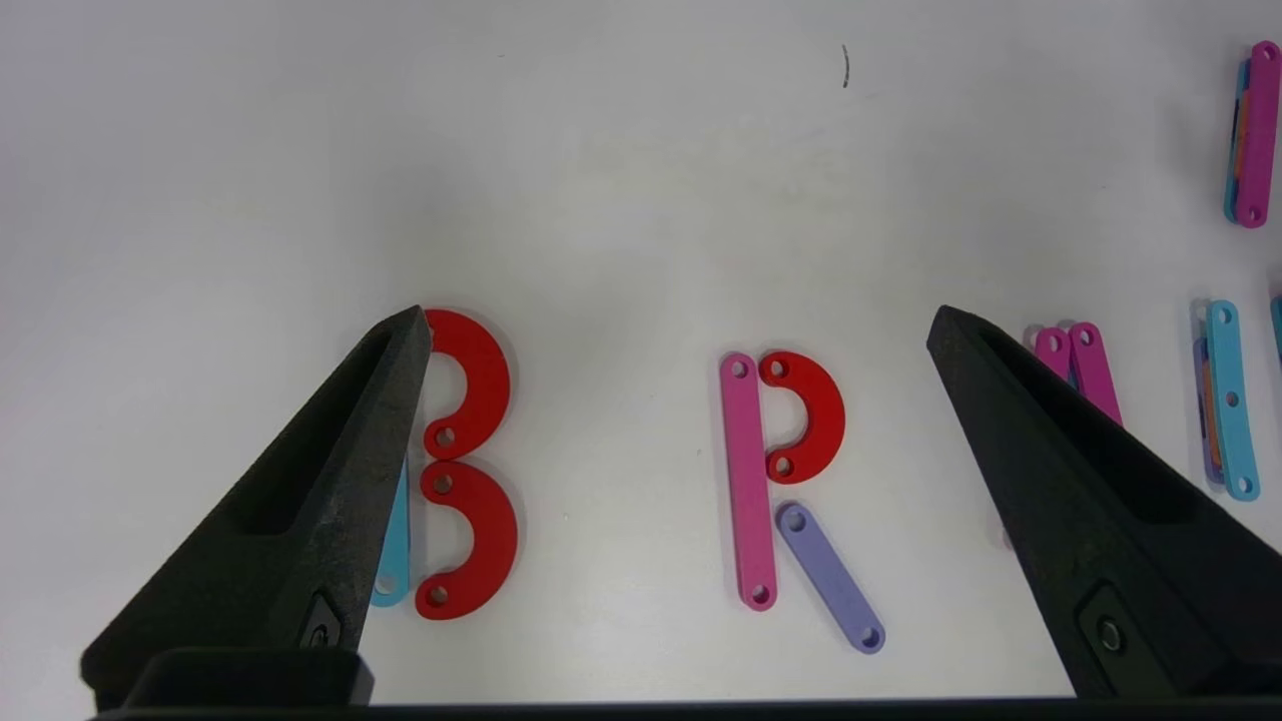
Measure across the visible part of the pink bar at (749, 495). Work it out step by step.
Physical size ≈ 13.1 cm
Edge pixels: (737, 353), (759, 609)
Apparent size = √((759 - 737)² + (609 - 353)²) = 257 px
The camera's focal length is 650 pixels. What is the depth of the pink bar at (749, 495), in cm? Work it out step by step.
Depth = focal length × physical size / apparent size = 650 × 13.1 / 257 = 33.1 cm
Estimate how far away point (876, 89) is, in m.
0.380
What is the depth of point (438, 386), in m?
0.314
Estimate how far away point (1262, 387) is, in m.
0.400
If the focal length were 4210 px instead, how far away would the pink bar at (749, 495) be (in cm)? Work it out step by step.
Depth = focal length × physical size / apparent size = 4210 × 13.1 / 257 = 214.6 cm
